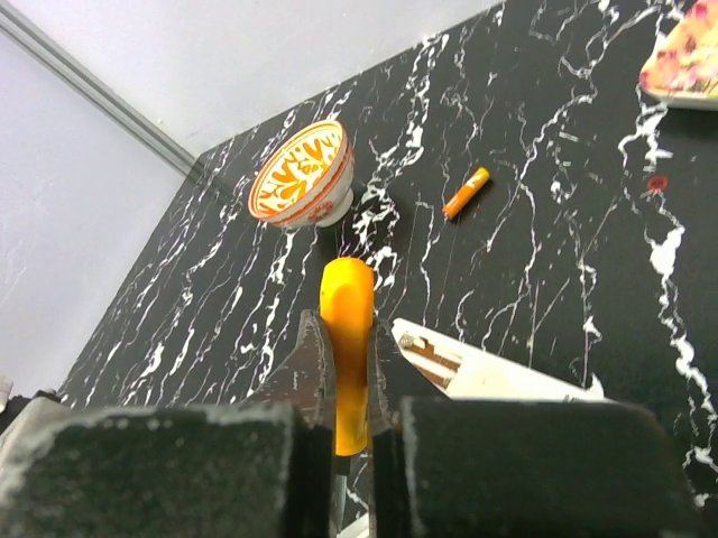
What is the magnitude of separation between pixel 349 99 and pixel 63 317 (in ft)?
1.747

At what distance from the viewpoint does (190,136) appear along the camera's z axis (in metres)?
0.796

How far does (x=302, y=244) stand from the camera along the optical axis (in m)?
0.434

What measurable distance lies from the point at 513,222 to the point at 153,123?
2.380 feet

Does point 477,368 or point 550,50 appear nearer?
point 477,368

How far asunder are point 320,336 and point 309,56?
1.868 ft

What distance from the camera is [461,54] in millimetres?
451

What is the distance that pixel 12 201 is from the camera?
2.059 feet

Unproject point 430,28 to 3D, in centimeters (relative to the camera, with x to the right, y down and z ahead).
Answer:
(7.8, -28.8, 51.2)

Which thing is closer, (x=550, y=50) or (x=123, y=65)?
(x=550, y=50)

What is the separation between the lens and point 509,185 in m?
0.311

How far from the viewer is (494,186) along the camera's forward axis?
320 millimetres

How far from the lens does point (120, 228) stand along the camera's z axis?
73.6 centimetres

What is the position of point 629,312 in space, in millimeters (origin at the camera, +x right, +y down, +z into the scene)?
(132, 19, 216)

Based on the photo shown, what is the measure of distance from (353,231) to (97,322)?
515 millimetres

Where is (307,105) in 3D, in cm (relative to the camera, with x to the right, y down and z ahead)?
(-8.0, -24.2, 63.3)

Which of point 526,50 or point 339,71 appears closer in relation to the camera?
point 526,50

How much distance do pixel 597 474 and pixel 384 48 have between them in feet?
1.961

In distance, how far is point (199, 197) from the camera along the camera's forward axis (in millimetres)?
700

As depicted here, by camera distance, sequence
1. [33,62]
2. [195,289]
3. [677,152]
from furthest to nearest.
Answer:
[33,62] > [195,289] > [677,152]

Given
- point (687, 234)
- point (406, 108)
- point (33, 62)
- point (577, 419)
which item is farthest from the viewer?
point (33, 62)

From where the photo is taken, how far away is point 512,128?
13.50 inches

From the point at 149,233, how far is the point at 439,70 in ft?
1.835
